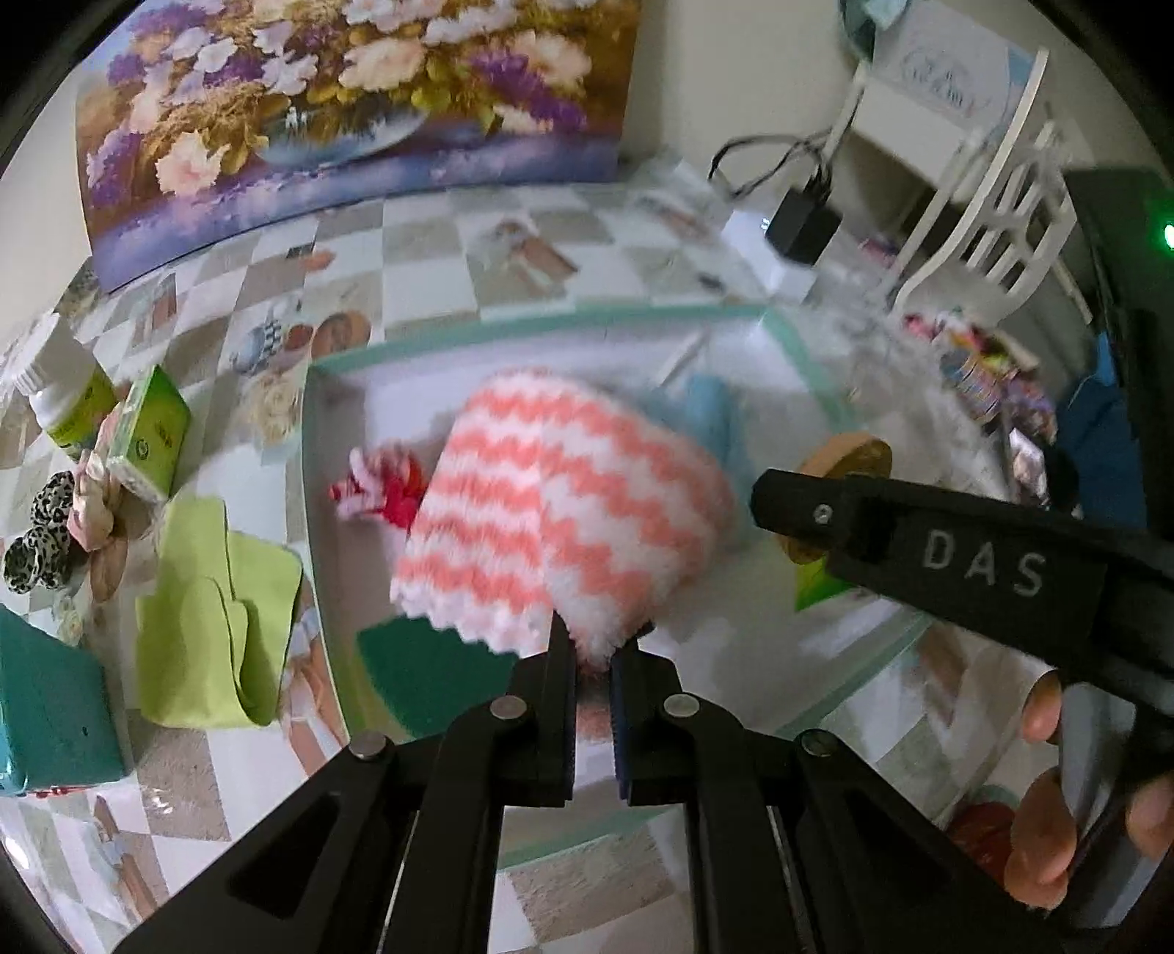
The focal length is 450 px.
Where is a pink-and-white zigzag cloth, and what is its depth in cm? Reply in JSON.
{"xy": [564, 501], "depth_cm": 12.2}
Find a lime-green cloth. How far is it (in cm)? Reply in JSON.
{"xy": [218, 614], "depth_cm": 15.3}
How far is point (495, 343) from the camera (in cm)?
22.9
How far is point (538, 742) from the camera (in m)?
0.072
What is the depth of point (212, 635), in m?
0.146
